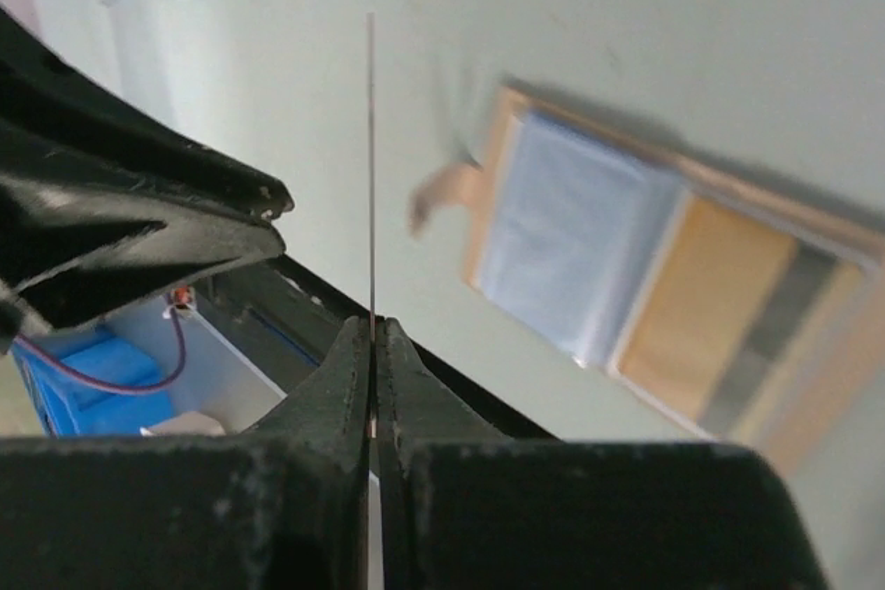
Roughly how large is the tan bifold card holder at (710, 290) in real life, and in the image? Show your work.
Real size ≈ 18.8 cm
Opposite edges: (434, 176), (875, 370)
Size in the image = √((875 − 434)² + (370 − 176)²) = 482 px
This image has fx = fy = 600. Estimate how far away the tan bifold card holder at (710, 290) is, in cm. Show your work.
Depth = focal length × real size / size in the image = 600 × 18.8 / 482 = 23.4 cm
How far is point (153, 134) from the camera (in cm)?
18.2
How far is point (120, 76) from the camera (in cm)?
54.0
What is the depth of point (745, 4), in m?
0.182
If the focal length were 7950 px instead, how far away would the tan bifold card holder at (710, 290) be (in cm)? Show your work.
Depth = focal length × real size / size in the image = 7950 × 18.8 / 482 = 310.1 cm
